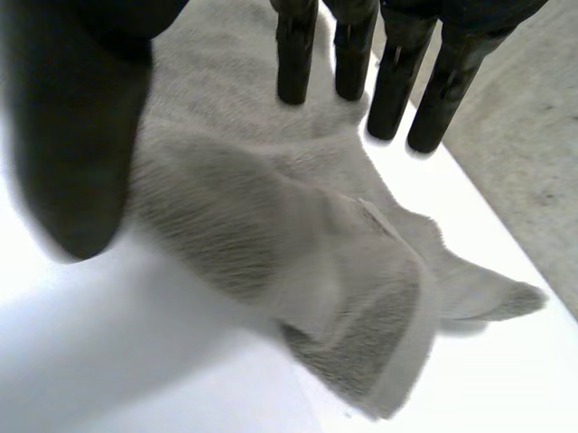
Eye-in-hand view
(1) Which one is more distant from the lens: the point at (466, 140) or the point at (548, 105)?
Solution: the point at (466, 140)
(2) Depth reading at the point at (570, 263)?
Solution: 0.532 m
(3) Looking at this photo, what's the depth of the point at (538, 216)?
Solution: 0.555 m
(4) Roughly how far is the point at (569, 302) from the point at (505, 140) in the actual scene?
Solution: 0.269 m
(5) Looking at this photo, what's the depth of the point at (464, 195)?
Solution: 0.561 m
(6) Depth estimate for the point at (569, 302), please.
Solution: 0.537 m
